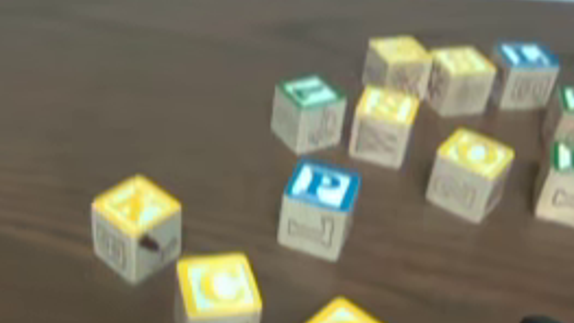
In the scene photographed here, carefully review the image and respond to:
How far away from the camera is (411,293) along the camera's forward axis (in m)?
0.334

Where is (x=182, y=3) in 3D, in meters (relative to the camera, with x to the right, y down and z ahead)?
(-0.083, -0.125, 0.551)

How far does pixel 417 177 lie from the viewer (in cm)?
40.2

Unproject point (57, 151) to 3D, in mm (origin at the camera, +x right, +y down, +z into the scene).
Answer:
(-129, -5, 384)

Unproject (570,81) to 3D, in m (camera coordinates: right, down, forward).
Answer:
(0.183, -0.054, 0.504)

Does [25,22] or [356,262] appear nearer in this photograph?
[356,262]

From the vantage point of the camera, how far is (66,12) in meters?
0.521

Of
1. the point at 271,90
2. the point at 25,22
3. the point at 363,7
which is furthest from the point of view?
the point at 363,7

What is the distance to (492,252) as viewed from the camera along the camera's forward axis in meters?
0.362

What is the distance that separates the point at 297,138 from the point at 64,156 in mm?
130

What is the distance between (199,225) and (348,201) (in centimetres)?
7.4

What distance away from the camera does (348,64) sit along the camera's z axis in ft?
1.626

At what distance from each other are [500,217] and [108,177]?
202 mm

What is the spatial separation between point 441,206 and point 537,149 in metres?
0.087

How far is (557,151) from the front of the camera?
382mm

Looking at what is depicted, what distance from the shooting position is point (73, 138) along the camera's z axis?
39.5 cm

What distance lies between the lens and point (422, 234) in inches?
14.39

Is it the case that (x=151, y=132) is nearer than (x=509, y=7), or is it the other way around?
(x=151, y=132)

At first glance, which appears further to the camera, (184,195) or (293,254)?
(184,195)

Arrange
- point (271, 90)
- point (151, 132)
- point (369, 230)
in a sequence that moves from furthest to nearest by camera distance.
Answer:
point (271, 90)
point (151, 132)
point (369, 230)

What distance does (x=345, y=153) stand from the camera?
411 millimetres

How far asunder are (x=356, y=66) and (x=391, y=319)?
8.58 inches

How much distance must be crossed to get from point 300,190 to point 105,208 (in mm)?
89
